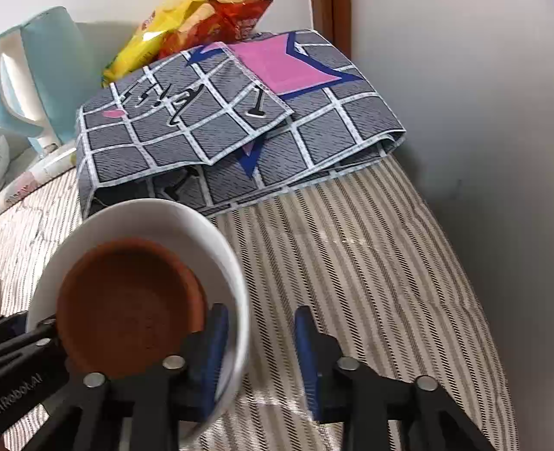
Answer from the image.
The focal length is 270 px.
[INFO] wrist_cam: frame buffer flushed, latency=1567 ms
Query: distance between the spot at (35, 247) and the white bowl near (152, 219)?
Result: 196 millimeters.
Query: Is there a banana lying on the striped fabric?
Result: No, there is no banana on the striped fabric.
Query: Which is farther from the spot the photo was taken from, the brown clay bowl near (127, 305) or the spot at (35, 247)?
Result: The spot at (35, 247).
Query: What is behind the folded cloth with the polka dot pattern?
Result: The folded cloth has a grid pattern, not polka dots.
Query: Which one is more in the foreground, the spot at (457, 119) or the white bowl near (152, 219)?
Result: The white bowl near (152, 219).
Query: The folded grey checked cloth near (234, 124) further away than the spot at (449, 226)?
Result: Nope.
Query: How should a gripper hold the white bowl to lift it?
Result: Pinch its rim gently but firmly.
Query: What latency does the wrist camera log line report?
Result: The log line reports a latency of 1567 ms.
